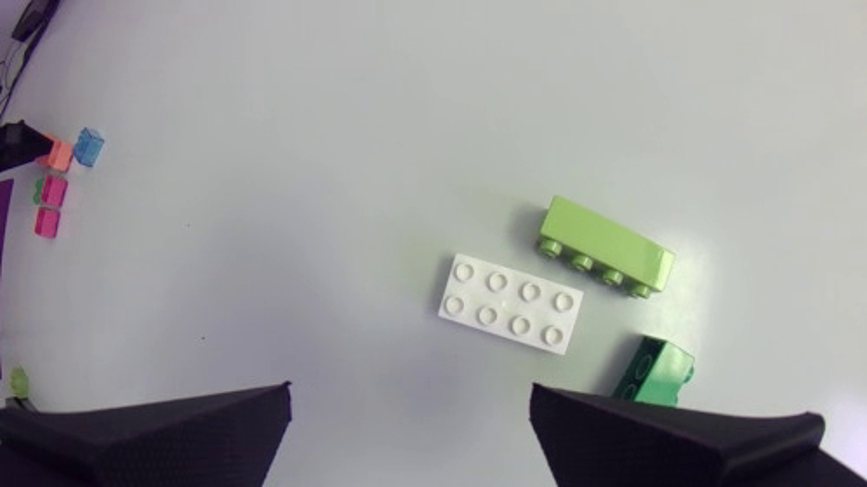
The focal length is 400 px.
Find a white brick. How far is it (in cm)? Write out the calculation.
Position in the image: (509, 305)
Edges: (445, 284), (574, 324)
Size in the image = √((574 − 445)² + (324 − 284)²) = 135 px
Actual size ≈ 6.3 cm
Distance from the camera = focal length × actual size ÷ size in the image = 400 × 6.3 ÷ 135 = 18.7 cm
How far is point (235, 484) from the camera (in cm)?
7.9
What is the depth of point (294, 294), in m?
0.225
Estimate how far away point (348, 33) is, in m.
0.221
